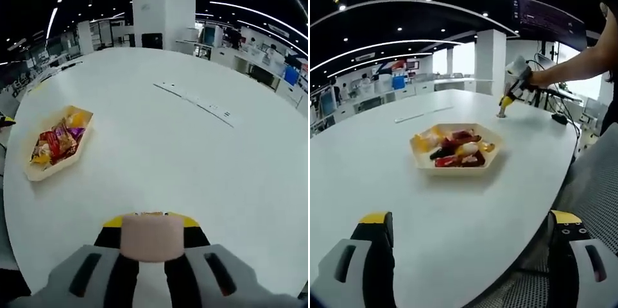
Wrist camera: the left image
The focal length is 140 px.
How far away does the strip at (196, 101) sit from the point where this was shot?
about 35 cm

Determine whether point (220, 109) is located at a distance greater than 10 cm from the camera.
yes

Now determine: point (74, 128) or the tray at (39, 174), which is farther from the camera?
point (74, 128)

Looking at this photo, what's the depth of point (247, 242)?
about 13 cm

